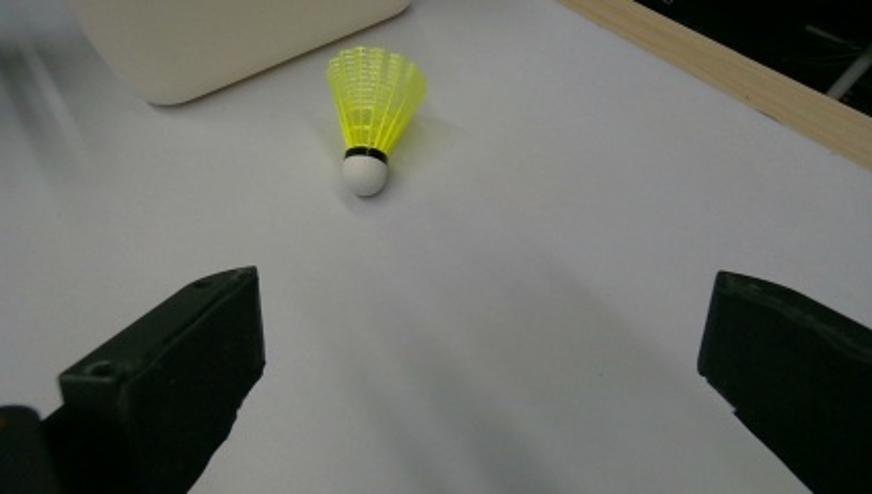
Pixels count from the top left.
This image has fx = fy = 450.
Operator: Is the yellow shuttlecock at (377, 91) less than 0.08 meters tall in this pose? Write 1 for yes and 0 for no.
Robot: 1
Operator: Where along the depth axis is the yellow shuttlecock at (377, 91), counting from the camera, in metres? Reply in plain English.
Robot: That's 0.264 meters.
